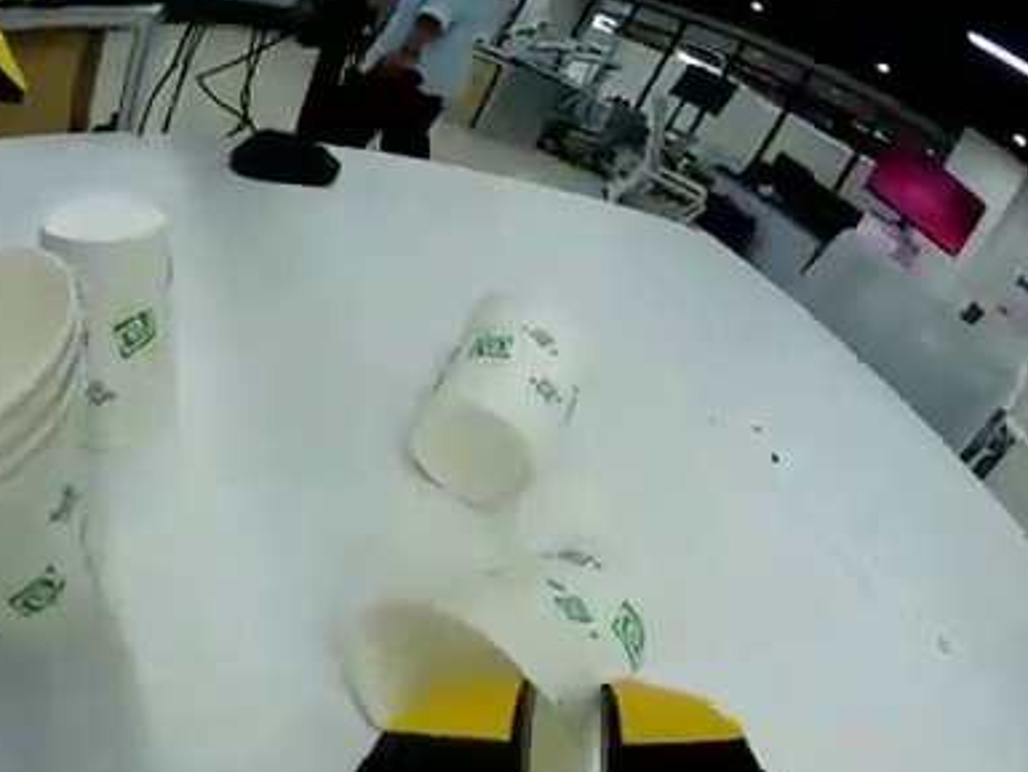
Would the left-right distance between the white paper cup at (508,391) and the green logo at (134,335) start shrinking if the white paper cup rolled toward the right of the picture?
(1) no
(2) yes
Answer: (1) no
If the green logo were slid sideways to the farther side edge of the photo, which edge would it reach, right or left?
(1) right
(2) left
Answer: (1) right
